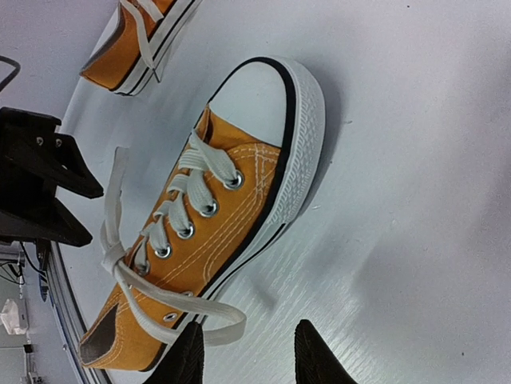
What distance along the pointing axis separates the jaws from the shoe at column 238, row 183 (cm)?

5.3 centimetres along the approach axis.

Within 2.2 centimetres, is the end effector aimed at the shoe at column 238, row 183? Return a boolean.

false

